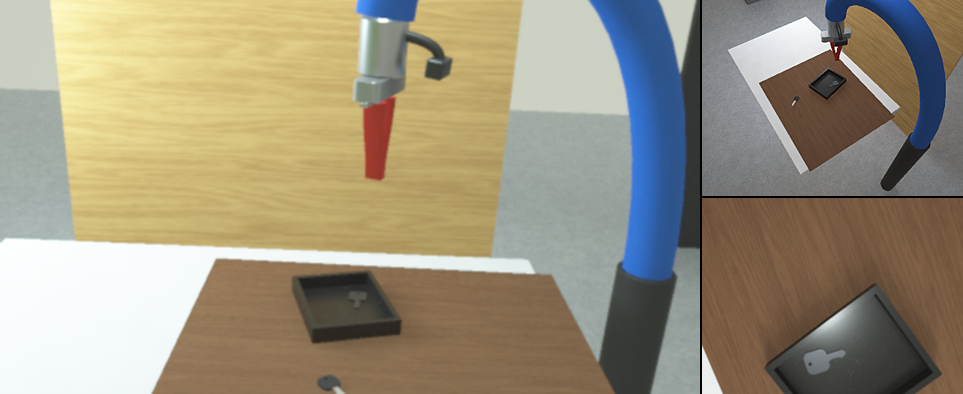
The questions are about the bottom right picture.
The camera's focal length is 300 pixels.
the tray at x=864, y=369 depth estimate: 337 millimeters
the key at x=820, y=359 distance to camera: 330 millimeters
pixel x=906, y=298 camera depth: 340 millimeters
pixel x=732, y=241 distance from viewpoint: 324 millimeters
